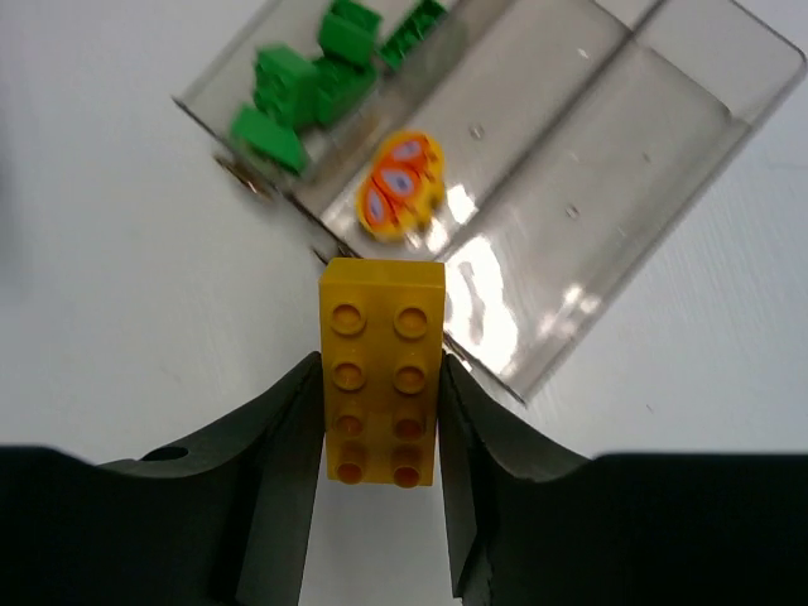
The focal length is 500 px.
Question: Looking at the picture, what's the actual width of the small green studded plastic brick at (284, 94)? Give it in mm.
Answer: About 35 millimeters across.

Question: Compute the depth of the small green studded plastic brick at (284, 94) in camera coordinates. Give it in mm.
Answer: Maybe 266 millimeters.

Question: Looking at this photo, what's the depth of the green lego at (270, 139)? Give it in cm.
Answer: That's 28.2 centimeters.

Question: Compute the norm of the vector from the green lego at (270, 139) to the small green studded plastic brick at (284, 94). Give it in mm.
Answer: It's about 27 millimeters.

